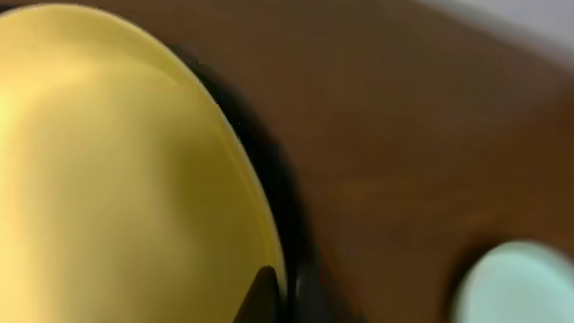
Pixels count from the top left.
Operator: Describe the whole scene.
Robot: A large, smooth yellow object with a curved rim, like a plate, fills the left side, with dark gripper tips at its lower edge. Behind it is a blurry brown surface, with part of a pale mint rounded object at the lower right. A pale greyish area shows in the top right corner.
Operator: How far would I have to move to get from the yellow plate at [67, 200] to the spot at [309, 253] in a straight line, in centimetres? Round it. Write numbers in words.
Robot: twenty-three centimetres
Operator: Can you measure the spot at [43, 186] to the spot at [97, 162], in centimetres? Round it. Write numbers in words.
Robot: two centimetres
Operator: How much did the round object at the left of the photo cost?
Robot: Can't tell from the photo.
Operator: which of the spot at [97, 162] and the spot at [309, 253] does the camera see from farther away
Robot: the spot at [309, 253]
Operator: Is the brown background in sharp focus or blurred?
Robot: Blurred.
Operator: Now determine: the yellow plate at [67, 200] or the spot at [395, 307], which is farther from the camera?
Robot: the spot at [395, 307]
